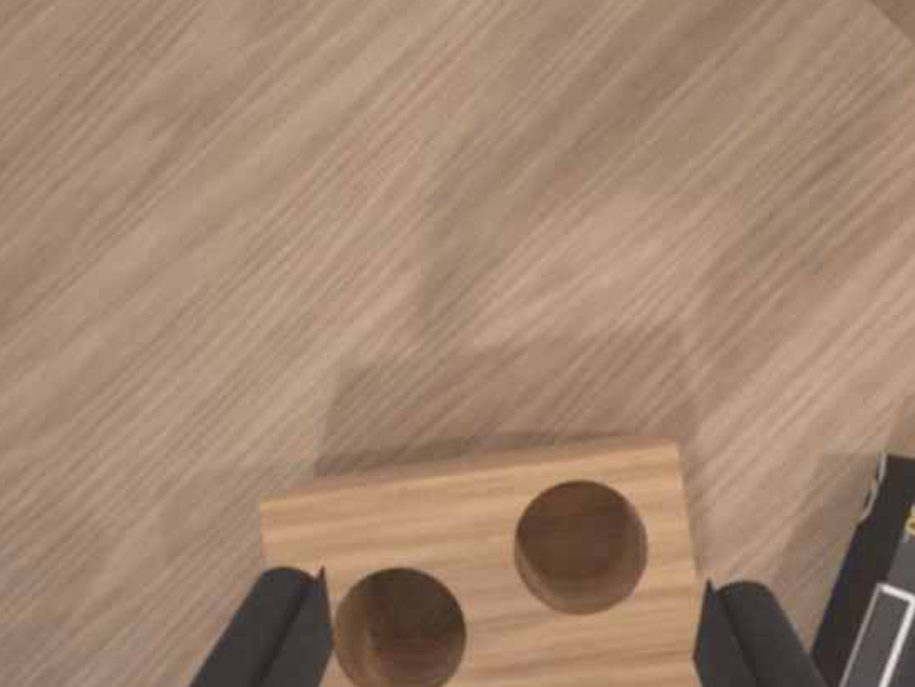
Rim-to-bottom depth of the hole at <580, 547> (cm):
3.3
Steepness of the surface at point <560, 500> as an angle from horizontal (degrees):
0
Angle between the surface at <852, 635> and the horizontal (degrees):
90
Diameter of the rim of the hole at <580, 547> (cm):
3.3
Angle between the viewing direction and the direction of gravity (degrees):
8
